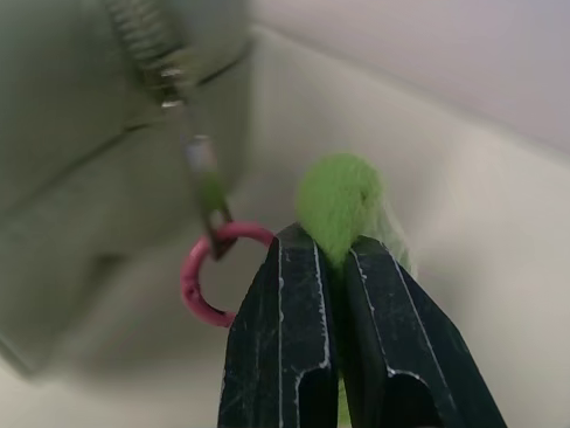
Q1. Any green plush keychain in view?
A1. Yes.

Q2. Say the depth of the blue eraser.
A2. I can't tell, because I don't see any blue eraser.

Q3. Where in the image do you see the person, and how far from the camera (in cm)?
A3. This photo doesn't show any person.

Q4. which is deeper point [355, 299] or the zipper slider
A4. That would be the zipper slider.

